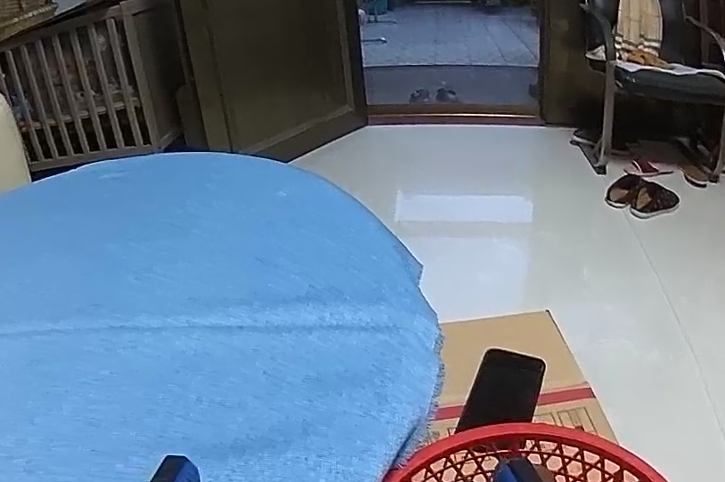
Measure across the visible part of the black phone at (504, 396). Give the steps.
Real span ≈ 7.4 cm
Opposite edges: (471, 387), (536, 405)
Span in pixels = √((536 - 471)² + (405 - 387)²) = 67 px
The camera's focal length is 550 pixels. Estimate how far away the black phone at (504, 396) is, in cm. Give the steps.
Depth = focal length · real span / span in pixels = 550 · 7.4 / 67 = 60.7 cm
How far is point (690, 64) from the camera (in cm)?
194.3
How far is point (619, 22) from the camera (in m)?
1.903
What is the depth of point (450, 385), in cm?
59.6
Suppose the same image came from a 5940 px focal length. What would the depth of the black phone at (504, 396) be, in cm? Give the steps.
Depth = focal length · real span / span in pixels = 5940 · 7.4 / 67 = 656.1 cm
